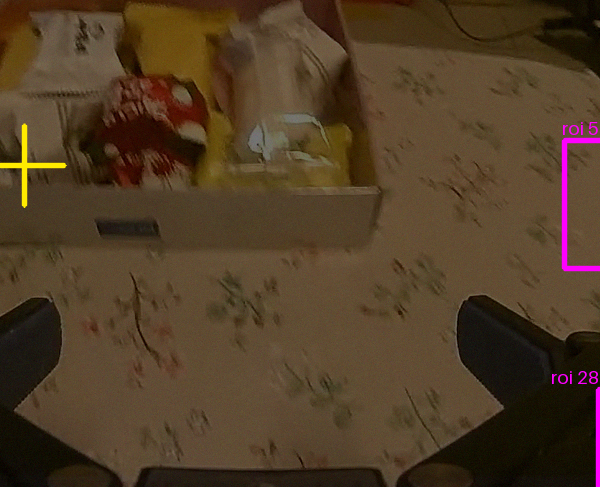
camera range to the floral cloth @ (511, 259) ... 0.328 meters
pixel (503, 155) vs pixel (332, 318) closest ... pixel (332, 318)
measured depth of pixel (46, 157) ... 0.287 meters
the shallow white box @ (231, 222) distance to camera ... 0.298 meters
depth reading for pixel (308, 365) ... 0.282 meters
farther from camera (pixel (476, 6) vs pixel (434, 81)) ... pixel (476, 6)
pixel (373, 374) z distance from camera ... 0.281 meters
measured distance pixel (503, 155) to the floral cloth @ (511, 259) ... 0.084 meters
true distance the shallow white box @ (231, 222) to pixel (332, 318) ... 0.068 meters
